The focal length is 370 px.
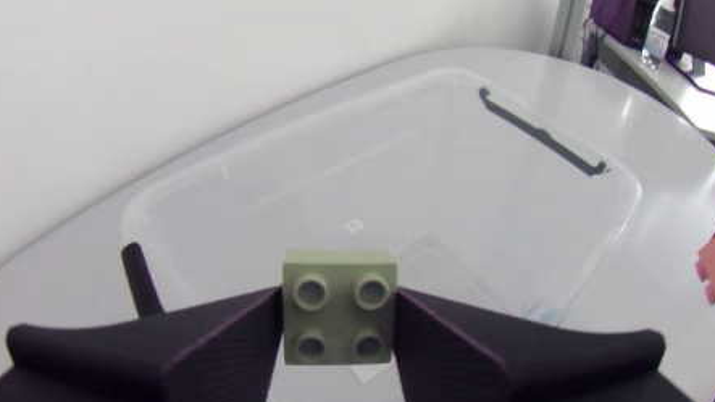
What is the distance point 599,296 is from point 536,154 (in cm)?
19.7

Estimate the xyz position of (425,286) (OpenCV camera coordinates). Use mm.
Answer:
(67, 83, 347)

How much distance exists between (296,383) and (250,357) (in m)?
0.240

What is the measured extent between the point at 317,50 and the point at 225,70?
16.9cm

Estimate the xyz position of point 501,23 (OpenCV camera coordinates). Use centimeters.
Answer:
(43.8, -52.8, 94.6)

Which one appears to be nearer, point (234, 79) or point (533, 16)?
point (234, 79)

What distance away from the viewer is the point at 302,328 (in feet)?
0.311

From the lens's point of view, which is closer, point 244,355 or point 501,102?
point 244,355

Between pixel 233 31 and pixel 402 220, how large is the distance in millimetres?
348

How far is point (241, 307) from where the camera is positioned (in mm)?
73

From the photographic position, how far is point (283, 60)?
0.543 m

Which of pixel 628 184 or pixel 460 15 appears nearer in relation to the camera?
pixel 628 184

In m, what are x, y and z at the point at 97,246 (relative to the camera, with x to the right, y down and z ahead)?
(-0.322, 0.058, 0.371)

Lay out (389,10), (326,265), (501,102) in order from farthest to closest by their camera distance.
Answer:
(389,10) > (501,102) > (326,265)

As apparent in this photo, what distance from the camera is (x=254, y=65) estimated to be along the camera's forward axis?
0.511 meters

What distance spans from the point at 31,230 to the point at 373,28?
671mm

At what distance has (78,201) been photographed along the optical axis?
1.337ft

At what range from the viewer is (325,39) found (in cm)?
57.5

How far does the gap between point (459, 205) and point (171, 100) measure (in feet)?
1.298

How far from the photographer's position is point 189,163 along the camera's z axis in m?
0.478

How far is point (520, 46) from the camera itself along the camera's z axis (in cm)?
111.5

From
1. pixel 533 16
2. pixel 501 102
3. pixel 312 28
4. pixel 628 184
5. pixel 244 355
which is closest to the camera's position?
pixel 244 355

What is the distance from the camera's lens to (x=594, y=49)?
1092mm
